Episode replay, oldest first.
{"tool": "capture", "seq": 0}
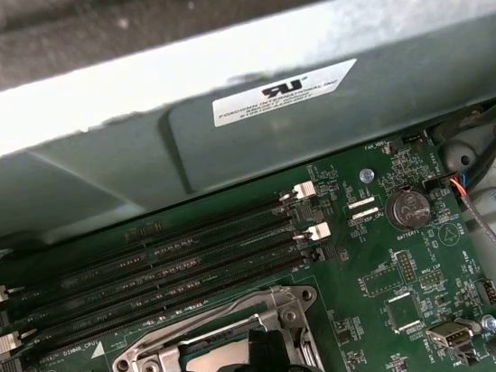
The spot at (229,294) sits 17 centimeters from the camera.
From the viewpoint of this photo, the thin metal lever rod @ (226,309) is 17 centimeters away.
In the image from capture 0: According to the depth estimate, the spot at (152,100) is 3 centimeters from the camera.
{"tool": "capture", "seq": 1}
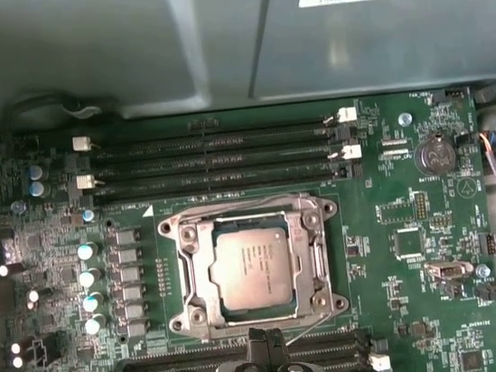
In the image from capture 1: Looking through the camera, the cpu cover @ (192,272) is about 20 centimeters away.
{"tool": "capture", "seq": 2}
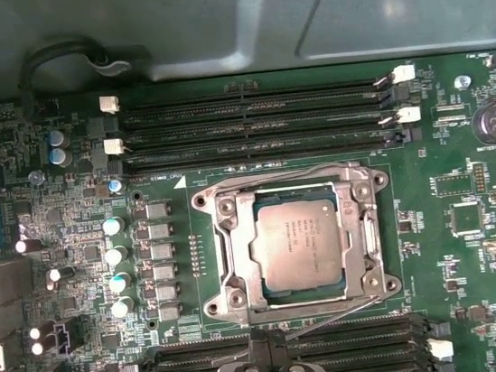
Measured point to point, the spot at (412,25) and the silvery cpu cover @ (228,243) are 13 centimeters apart.
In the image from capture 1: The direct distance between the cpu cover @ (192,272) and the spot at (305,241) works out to 7 centimeters.
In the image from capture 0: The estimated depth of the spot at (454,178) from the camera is 18 centimeters.
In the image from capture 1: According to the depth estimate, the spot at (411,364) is 20 centimeters from the camera.
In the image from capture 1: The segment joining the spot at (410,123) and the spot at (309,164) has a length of 7 centimeters.
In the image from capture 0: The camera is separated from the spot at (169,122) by 7 centimeters.
